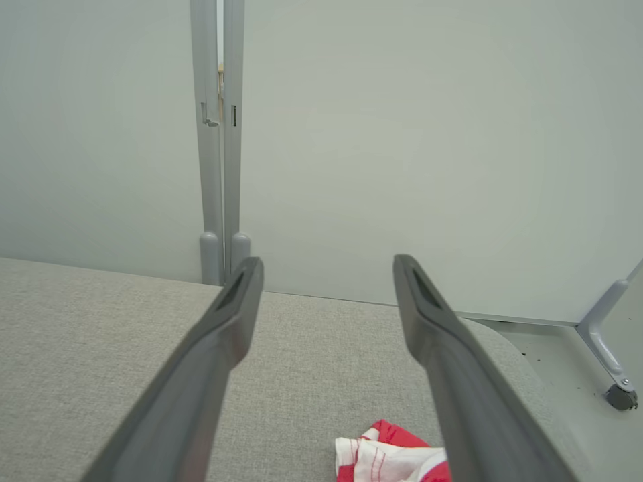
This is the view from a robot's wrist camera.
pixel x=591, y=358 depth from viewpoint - 0.885 meters
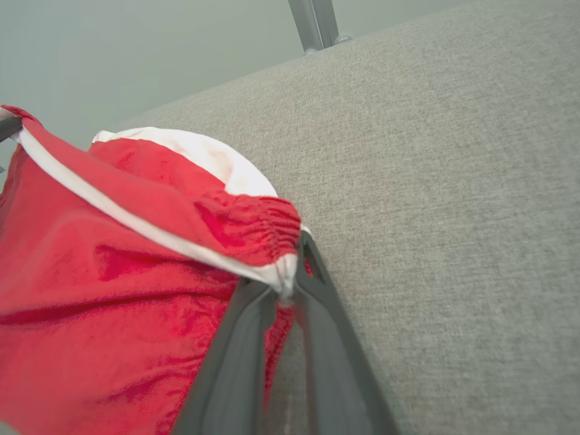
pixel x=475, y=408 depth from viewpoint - 0.084 meters
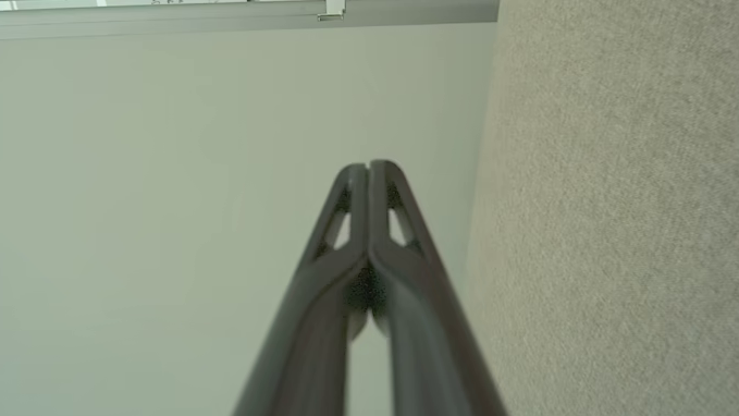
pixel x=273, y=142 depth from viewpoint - 0.729 meters
